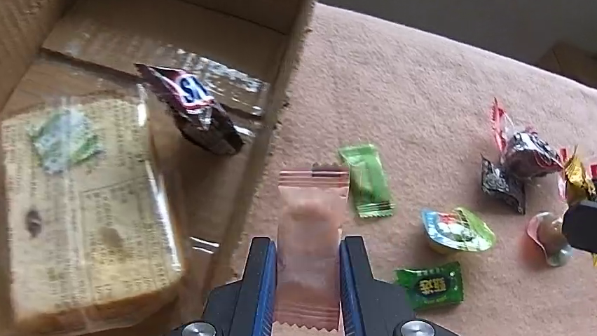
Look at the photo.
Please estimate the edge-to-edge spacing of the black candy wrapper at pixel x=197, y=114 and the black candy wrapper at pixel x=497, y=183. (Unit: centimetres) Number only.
15.6

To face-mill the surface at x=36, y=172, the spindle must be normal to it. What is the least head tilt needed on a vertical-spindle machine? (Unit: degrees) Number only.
4

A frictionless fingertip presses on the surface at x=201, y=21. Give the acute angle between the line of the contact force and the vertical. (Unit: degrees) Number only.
1

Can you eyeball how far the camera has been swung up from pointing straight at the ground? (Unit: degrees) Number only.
31

